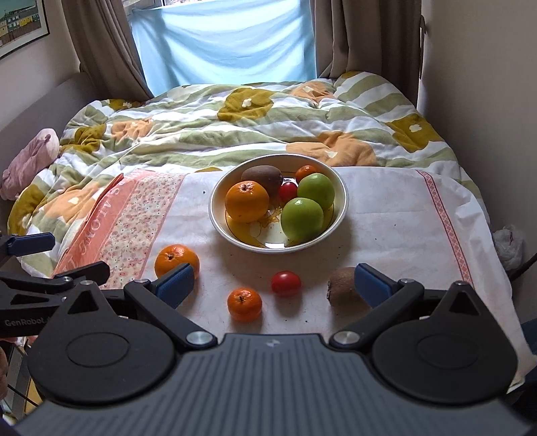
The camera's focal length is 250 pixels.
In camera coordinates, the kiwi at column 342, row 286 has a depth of 24.0 cm.
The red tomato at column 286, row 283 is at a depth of 27.0 cm.
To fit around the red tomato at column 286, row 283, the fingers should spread 3.4 cm.
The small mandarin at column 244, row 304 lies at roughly 25.0 cm from the camera.
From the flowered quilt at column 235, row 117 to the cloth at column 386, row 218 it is 79.2 cm.
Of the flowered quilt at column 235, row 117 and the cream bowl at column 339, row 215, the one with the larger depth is the flowered quilt.
